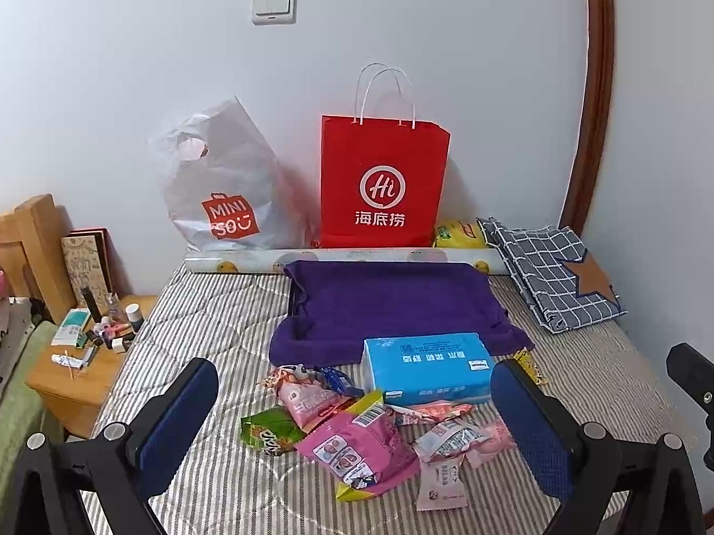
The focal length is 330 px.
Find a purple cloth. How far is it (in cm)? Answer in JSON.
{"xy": [341, 305], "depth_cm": 53.0}
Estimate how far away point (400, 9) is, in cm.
51.4
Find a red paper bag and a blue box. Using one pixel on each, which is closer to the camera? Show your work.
Red paper bag: pixel (383, 167), depth ≈ 57.0 cm
Blue box: pixel (430, 367), depth ≈ 35.4 cm
Depths: 35.4 < 57.0
Closer: blue box
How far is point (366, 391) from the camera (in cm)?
37.1
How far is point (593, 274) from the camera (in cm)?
59.6
